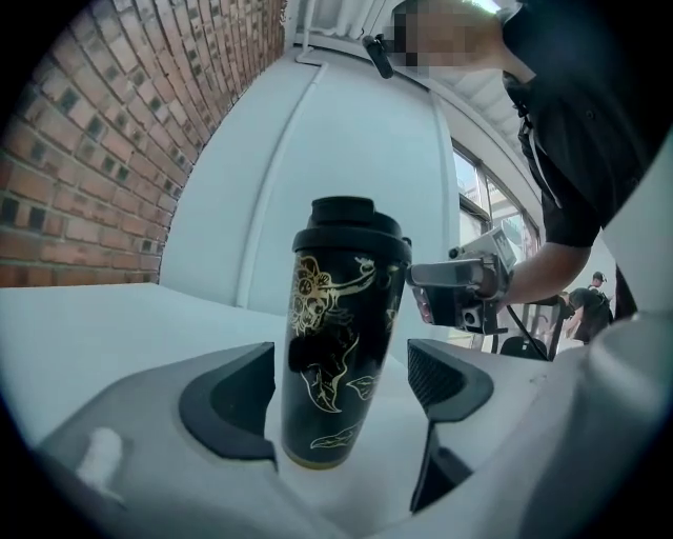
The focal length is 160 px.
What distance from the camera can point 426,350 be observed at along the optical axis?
66 mm

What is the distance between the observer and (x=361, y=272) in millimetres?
78

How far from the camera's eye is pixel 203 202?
1.650 ft

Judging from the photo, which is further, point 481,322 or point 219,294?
point 219,294

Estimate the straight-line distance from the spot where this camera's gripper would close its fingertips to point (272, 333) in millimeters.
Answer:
330

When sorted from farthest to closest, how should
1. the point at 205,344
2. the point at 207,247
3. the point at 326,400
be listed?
the point at 207,247 > the point at 205,344 > the point at 326,400

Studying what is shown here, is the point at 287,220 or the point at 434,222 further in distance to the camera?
the point at 434,222

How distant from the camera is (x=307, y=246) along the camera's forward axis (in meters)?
0.085

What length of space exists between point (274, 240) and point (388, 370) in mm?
535

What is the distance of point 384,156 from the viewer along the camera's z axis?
692 mm

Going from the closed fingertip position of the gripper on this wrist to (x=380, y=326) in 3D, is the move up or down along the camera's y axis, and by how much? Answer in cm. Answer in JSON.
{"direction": "up", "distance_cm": 1.9}

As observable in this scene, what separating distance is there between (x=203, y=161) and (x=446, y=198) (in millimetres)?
1240

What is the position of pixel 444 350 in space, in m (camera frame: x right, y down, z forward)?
(0.049, 0.040, 0.060)

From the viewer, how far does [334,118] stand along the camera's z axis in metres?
0.649

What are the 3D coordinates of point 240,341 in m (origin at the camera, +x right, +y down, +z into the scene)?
(-0.198, 0.156, 0.274)

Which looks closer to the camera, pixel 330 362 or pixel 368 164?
pixel 330 362

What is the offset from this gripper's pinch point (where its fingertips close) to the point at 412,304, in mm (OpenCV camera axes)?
(331, 127, 558)

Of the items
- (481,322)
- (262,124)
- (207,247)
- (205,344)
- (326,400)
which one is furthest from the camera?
(262,124)

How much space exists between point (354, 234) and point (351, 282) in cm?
2.4

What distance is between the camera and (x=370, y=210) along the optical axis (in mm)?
82

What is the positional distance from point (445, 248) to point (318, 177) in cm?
71.0

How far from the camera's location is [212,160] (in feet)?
1.683

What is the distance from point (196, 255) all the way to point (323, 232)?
0.676 metres

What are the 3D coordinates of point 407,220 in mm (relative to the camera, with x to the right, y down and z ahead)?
(325, -207, 693)

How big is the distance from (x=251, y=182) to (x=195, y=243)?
33.0 centimetres

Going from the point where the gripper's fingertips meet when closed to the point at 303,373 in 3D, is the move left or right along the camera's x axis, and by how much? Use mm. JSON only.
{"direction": "left", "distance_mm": 28}

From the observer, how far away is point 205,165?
0.505 m
